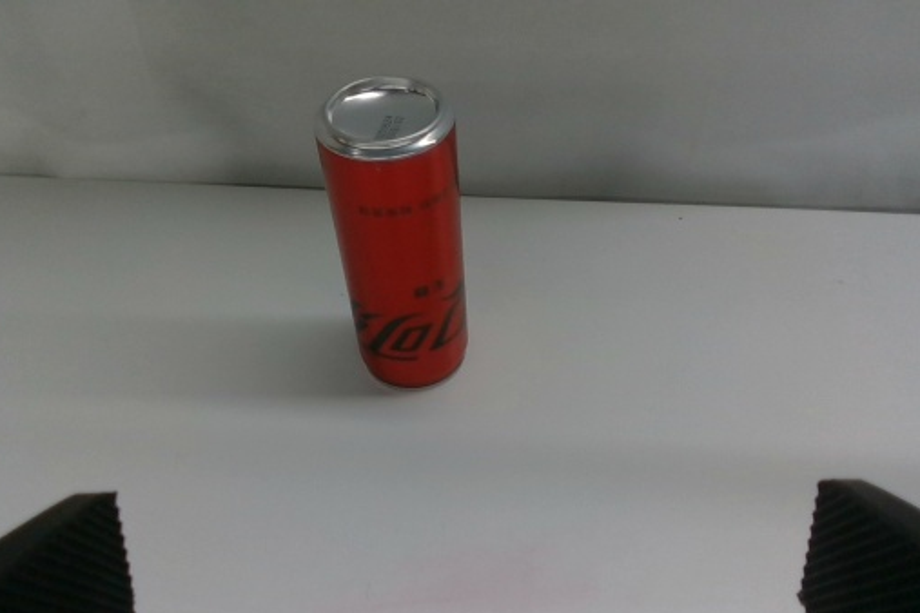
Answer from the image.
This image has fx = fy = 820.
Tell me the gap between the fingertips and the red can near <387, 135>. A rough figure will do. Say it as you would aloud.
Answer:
Twenty-three centimetres
